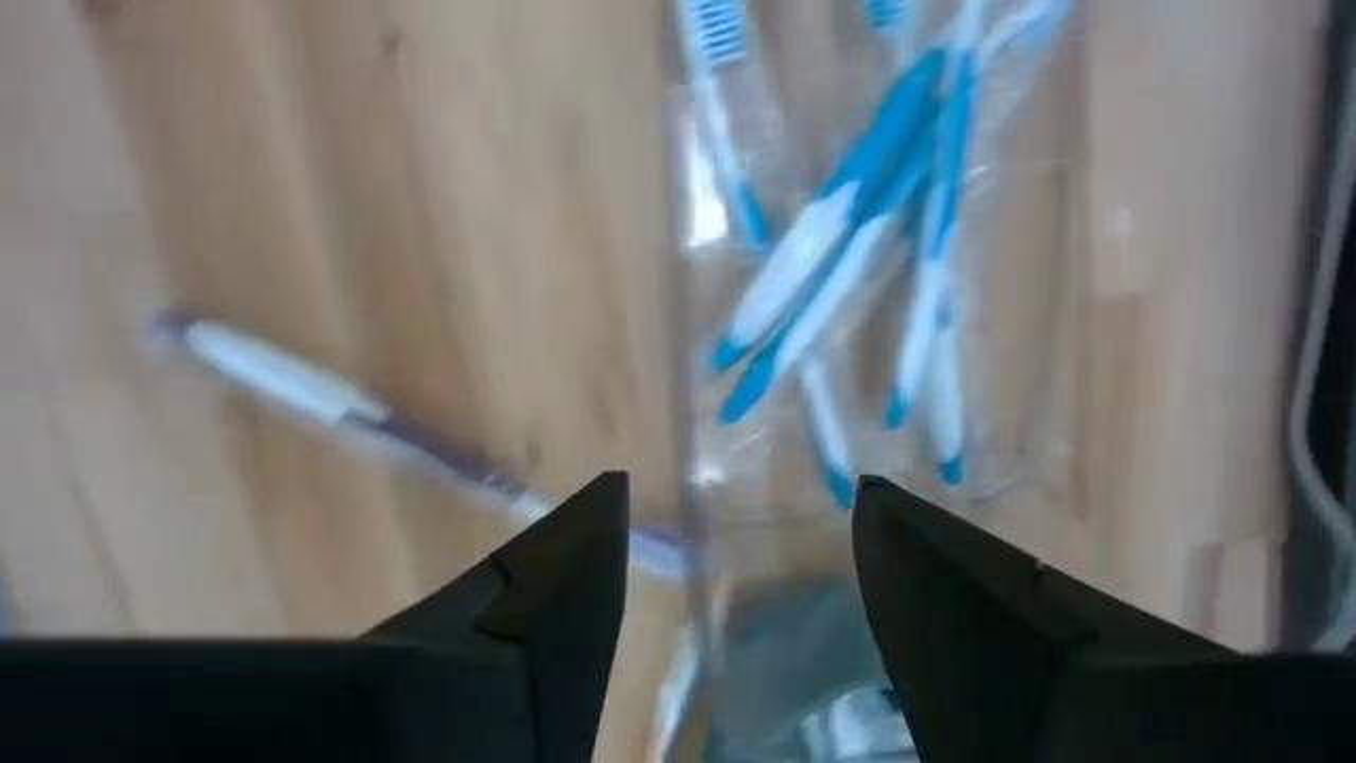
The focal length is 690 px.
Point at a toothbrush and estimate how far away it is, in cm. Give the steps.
Location: (831, 215)
Endpoints: (718, 369), (942, 65)
Size in pixels = √((942 − 718)² + (369 − 65)²) = 378 px
Physical size ≈ 12.4 cm
Depth = focal length × physical size / size in pixels = 690 × 12.4 / 378 = 22.6 cm
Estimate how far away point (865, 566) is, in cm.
9.9
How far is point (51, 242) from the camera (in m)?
0.197
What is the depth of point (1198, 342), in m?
0.266
